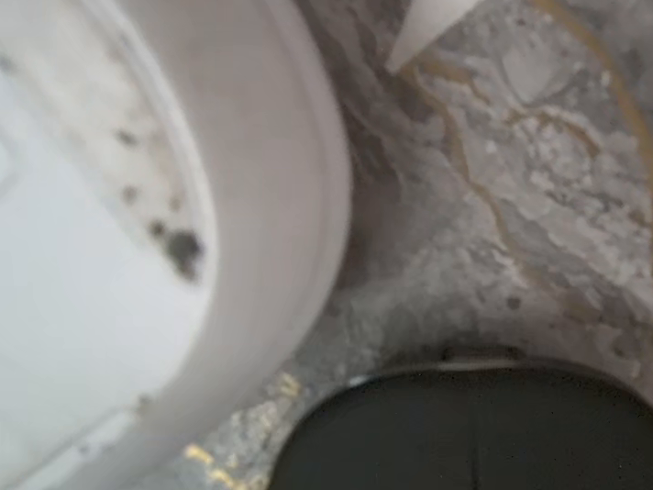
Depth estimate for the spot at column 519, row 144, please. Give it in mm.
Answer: 83
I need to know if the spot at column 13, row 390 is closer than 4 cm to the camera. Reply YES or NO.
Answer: NO
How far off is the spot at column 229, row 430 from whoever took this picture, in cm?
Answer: 9.7
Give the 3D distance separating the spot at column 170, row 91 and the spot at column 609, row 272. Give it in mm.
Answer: 58
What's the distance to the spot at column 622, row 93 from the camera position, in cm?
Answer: 7.9
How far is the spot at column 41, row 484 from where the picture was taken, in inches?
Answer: 2.9
